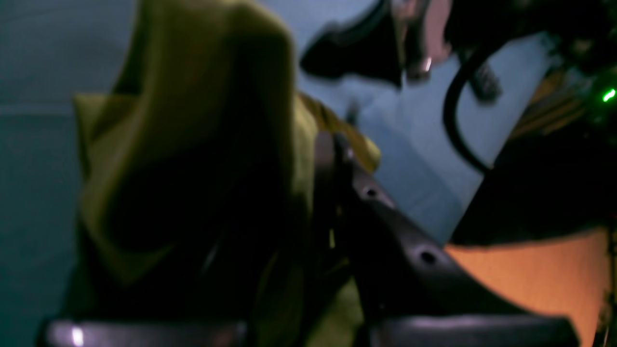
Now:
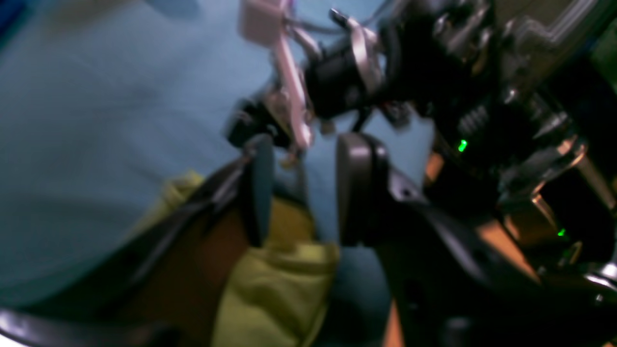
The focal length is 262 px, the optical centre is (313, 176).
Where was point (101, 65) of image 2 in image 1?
out of view
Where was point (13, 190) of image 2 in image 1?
[75, 36]
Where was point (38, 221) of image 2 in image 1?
[96, 74]
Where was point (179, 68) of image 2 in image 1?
out of view
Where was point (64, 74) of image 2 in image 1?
out of view
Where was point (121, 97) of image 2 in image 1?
out of view
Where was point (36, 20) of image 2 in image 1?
out of view
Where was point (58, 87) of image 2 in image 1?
out of view
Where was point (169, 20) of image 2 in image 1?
out of view
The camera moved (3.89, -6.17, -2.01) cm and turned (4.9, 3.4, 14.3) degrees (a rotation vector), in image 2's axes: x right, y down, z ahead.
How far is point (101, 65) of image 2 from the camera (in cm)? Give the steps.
Same point in image 1: out of view, so can't triangulate
Depth ≈ 33.4 cm
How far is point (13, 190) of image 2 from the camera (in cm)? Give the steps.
Same point in image 1: (75, 36)
Lens distortion: too large to triangulate
Depth ≈ 24.6 cm
